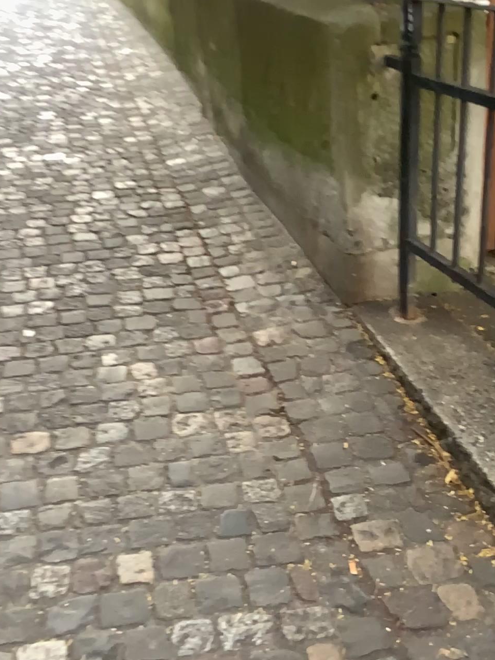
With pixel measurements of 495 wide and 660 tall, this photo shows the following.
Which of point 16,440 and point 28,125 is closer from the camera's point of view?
point 16,440

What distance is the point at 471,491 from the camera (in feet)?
6.46

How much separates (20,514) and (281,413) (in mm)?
759

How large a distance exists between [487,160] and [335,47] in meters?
0.58

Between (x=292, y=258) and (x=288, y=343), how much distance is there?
2.13ft

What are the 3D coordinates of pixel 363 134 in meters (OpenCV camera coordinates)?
(0.36, -0.61, 2.57)

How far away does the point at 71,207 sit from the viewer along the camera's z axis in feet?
12.4

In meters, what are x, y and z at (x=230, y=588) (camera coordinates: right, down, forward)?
(-0.04, 0.55, 1.74)

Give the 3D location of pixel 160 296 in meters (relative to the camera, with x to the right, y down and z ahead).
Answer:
(-0.31, -0.12, 2.98)

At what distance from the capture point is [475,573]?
1750mm

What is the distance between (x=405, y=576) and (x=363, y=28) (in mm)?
1586

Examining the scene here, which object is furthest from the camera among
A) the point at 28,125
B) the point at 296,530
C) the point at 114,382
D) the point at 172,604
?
the point at 28,125

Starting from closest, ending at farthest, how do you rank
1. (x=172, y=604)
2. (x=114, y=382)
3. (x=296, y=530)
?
(x=172, y=604), (x=296, y=530), (x=114, y=382)

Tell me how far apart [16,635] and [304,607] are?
583 millimetres

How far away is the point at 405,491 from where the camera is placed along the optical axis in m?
1.99

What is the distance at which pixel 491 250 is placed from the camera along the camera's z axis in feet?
8.50

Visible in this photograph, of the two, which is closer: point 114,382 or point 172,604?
point 172,604

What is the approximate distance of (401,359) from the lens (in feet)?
8.09

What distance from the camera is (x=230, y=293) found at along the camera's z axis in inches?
117

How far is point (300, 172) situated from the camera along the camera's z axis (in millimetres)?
3067

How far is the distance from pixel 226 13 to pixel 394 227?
66.1 inches

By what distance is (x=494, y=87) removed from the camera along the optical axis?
2504mm

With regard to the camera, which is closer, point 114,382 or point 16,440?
point 16,440
